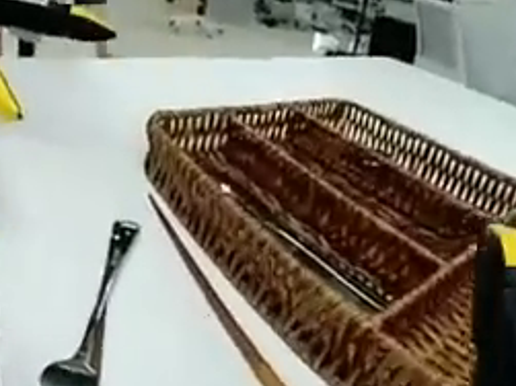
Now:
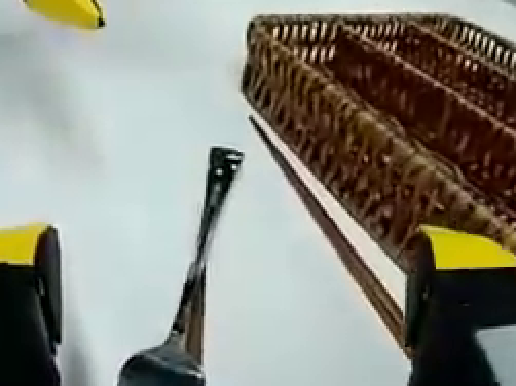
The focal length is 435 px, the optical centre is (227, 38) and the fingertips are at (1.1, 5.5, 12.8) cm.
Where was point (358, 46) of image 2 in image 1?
[243, 135]
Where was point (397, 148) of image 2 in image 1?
[248, 226]
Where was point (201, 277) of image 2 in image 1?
[101, 317]
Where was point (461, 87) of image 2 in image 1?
[340, 165]
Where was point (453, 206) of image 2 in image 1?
[286, 271]
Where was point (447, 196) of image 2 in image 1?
[282, 263]
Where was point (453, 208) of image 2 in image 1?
[287, 273]
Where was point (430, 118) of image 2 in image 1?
[300, 196]
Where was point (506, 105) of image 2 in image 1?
[378, 180]
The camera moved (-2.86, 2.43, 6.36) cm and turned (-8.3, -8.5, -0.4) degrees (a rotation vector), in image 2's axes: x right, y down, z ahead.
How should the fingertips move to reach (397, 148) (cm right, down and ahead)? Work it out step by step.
In image 1: (248, 226)
Lens distortion: too large to triangulate
Depth ~ 17.6 cm
Right of the camera ~ 7.5 cm
Down from the camera ~ 4.9 cm
Offset = (right, down, depth) - fingertips = (7.5, 4.9, 17.6) - (1.1, 5.5, 12.8) = (6.4, -0.6, 4.8) cm
Is that point where the fingertips would close? no
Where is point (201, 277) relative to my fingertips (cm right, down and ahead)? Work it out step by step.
In image 1: (101, 317)
Lens distortion: too large to triangulate
Depth ~ 15.8 cm
Right of the camera ~ -1.1 cm
Down from the camera ~ 9.8 cm
Offset = (right, down, depth) - fingertips = (-1.1, 9.8, 15.8) - (1.1, 5.5, 12.8) = (-2.2, 4.3, 3.0) cm
Is that point where the fingertips would close? no
